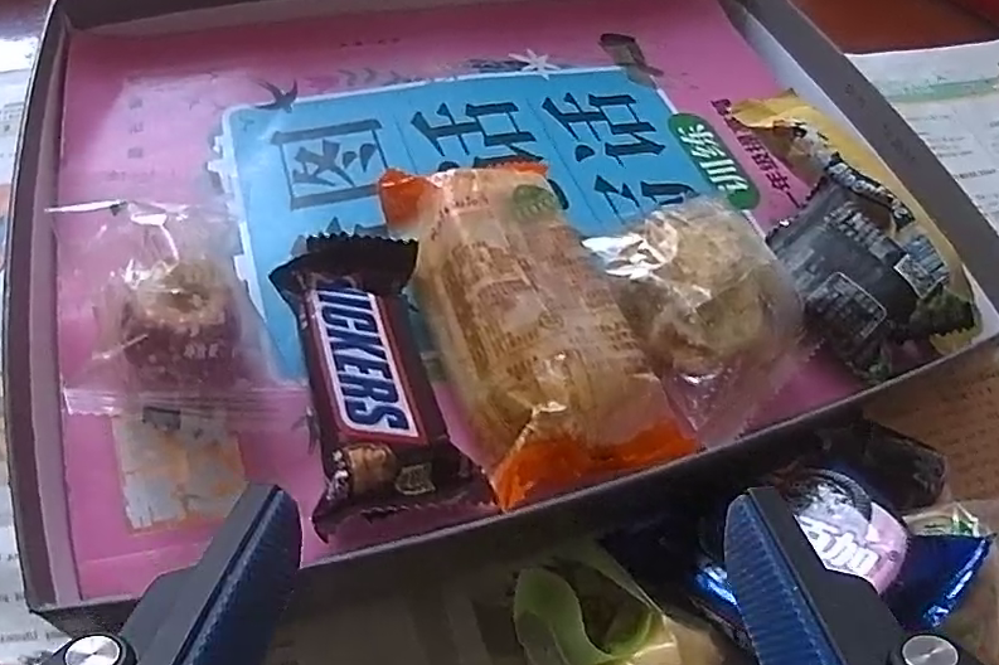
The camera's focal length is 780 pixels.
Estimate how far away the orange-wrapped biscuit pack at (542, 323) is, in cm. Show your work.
Actual size ≈ 4.6 cm
Endpoints: (444, 368), (612, 292)
Apparent size = sqrt((612 - 444)^2 + (368 - 292)^2) = 184 px
Distance = focal length * actual size / apparent size = 780 * 4.6 / 184 = 19.5 cm
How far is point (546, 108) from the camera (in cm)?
28.2
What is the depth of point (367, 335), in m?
0.187
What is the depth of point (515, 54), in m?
0.301
